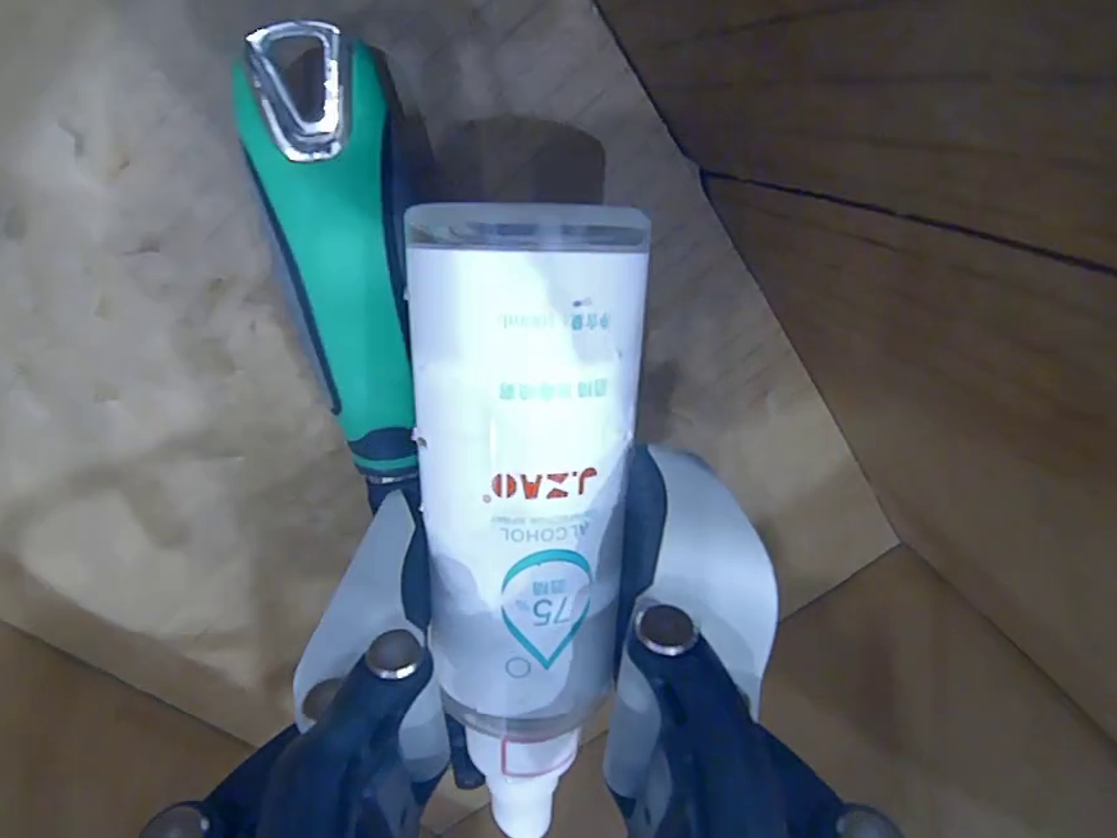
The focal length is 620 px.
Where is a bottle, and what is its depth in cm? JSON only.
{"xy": [526, 301], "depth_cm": 9.3}
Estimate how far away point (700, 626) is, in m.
0.09
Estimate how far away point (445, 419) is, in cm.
10.6
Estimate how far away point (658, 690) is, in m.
0.08
